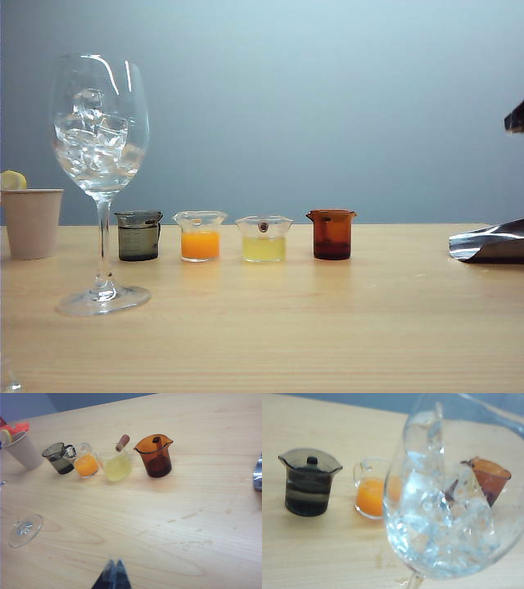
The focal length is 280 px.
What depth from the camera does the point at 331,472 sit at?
0.316m

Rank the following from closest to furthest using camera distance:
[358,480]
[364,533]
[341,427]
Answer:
[364,533]
[358,480]
[341,427]

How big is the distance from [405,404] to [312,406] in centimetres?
25.3

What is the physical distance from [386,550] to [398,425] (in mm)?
439

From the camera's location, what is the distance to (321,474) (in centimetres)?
30.7

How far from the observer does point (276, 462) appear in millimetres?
406

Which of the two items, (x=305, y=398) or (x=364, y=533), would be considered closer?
(x=364, y=533)

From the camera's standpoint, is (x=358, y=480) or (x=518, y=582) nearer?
(x=518, y=582)

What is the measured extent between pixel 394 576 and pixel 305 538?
0.103m

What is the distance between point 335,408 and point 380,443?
0.585ft

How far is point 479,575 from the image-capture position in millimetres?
323

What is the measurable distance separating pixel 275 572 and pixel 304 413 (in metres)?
0.419

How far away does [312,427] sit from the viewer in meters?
0.546

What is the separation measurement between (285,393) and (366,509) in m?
0.442

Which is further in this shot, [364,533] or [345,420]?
[345,420]

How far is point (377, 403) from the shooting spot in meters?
0.743

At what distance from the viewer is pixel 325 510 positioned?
0.343 m

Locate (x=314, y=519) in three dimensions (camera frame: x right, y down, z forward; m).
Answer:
(-0.092, 0.034, 0.327)

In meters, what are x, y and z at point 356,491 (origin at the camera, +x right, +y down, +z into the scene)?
(-0.052, 0.001, 0.400)

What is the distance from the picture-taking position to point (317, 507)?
327mm

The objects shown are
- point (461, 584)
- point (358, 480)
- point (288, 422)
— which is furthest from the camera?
point (288, 422)

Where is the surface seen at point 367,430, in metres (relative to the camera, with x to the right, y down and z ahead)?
(-0.055, -0.128, 0.606)

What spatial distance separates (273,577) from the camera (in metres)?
0.248
